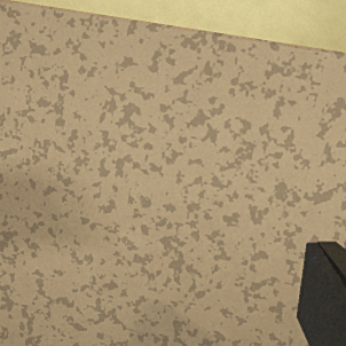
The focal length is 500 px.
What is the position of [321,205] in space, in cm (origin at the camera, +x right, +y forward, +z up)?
(3.6, 12.5, -0.8)

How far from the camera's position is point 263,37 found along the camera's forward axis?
139 mm

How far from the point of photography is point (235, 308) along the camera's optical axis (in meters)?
0.132

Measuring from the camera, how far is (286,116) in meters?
0.122

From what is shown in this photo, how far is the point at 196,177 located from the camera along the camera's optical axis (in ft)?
0.417

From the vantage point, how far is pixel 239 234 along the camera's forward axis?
12.9cm

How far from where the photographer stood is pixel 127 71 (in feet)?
0.407

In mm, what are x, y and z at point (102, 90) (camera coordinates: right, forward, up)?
(-18, 126, 21)

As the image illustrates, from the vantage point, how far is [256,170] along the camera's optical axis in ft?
0.411

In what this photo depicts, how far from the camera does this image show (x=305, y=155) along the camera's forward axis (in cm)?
12.3
